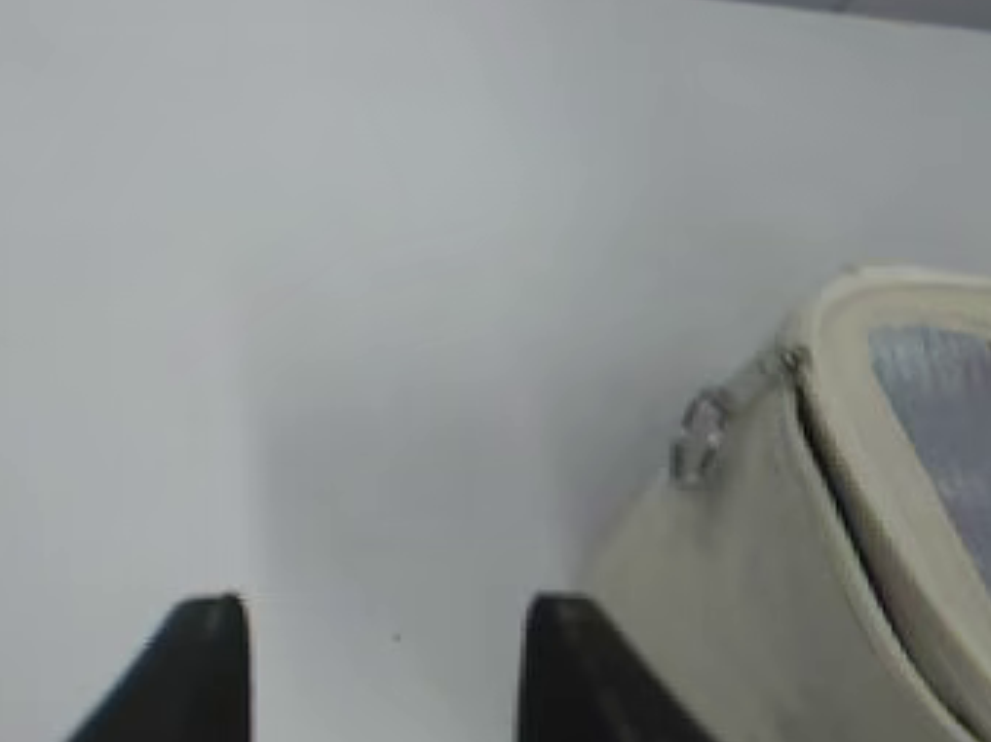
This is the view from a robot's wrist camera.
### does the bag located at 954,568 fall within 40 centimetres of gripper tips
Yes.

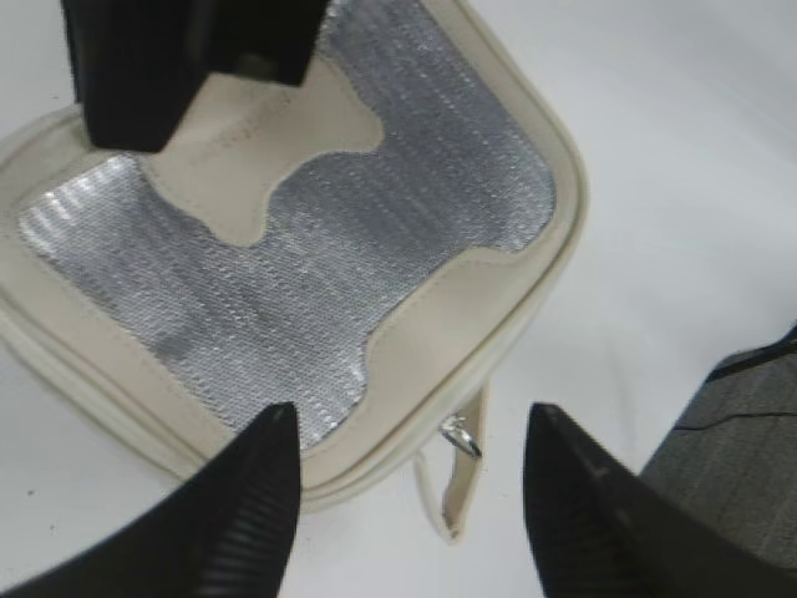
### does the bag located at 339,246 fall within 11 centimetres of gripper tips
Yes.

